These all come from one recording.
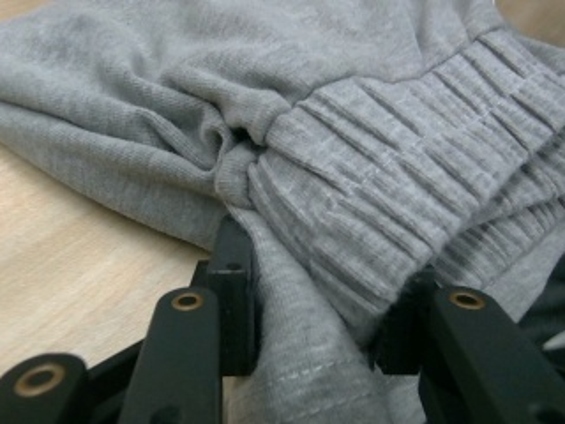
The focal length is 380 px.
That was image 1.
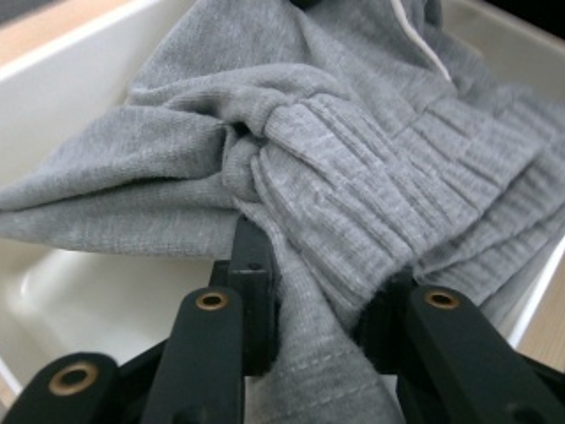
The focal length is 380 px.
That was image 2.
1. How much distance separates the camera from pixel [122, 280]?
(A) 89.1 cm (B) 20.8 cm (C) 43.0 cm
B
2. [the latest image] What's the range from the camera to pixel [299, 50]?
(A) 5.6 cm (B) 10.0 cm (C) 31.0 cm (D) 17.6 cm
D
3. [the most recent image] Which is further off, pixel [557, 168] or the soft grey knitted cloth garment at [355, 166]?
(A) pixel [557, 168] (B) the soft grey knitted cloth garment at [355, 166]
A
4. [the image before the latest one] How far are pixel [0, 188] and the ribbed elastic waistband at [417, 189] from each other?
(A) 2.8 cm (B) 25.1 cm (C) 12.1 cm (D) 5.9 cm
C
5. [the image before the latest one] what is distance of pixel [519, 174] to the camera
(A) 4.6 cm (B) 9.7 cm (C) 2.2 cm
B
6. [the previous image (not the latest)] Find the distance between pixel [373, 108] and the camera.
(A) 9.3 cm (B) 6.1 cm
A
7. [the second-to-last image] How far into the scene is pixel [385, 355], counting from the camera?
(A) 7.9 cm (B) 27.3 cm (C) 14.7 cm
A
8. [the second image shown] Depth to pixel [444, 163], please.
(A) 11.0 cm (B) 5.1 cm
A
